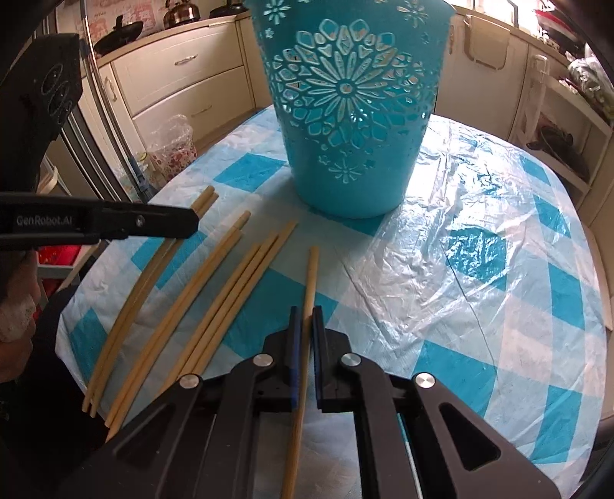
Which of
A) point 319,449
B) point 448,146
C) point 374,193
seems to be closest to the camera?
point 319,449

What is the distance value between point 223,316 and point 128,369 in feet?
0.260

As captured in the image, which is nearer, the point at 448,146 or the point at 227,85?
the point at 448,146

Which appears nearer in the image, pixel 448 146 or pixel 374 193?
pixel 374 193

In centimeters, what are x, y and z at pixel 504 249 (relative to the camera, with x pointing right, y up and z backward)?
(15.9, 0.6, -14.0)

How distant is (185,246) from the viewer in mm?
166

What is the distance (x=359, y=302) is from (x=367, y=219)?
6.7 centimetres

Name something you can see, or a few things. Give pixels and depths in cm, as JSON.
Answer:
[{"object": "teal basket", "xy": [349, 115], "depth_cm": 10.3}, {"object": "single chopstick", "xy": [310, 276], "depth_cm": 14.1}, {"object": "worktop", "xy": [480, 250], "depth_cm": 14.3}]

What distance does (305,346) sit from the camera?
0.371ft

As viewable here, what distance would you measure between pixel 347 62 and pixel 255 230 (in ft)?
0.419

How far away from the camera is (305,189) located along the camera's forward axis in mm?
171

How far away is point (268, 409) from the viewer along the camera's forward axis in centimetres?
6.6

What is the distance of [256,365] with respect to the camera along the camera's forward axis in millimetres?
74

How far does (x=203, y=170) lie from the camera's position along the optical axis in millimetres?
225

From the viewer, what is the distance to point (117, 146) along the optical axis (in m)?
0.514

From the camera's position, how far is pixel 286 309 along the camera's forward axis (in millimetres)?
132

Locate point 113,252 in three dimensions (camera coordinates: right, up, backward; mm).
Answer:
(-183, 4, -168)

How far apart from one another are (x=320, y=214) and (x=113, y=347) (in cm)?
16.9
